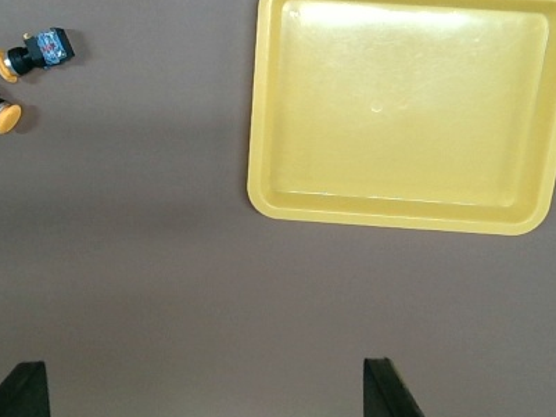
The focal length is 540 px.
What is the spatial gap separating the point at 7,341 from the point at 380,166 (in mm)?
518

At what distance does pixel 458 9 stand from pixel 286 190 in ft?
0.88

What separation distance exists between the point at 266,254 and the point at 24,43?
1.208 feet

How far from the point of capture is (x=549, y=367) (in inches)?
27.43

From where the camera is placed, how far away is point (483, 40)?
0.58 m

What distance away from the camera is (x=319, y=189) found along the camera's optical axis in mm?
625

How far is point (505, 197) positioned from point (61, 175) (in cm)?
51.6

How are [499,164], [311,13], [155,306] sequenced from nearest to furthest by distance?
[311,13], [499,164], [155,306]

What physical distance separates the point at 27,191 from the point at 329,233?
0.36 m

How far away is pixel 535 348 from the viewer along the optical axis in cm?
68.9

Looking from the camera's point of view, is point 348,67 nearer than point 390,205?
Yes

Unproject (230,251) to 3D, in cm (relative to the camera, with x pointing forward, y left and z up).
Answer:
(64.6, 5.7, -5.1)

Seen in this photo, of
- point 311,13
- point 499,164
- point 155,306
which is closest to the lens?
point 311,13

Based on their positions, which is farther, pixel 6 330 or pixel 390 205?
pixel 6 330

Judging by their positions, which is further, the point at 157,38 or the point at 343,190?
the point at 343,190

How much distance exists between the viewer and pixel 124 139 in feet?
1.98

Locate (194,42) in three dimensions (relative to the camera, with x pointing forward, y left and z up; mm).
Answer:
(573, 91, 183)

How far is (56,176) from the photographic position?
0.62 meters

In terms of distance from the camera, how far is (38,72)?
58.0cm

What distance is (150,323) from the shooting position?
2.209ft

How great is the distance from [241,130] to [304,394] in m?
0.35

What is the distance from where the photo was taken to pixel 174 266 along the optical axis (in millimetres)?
651

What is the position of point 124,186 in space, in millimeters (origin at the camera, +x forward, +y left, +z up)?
(621, 181, 26)
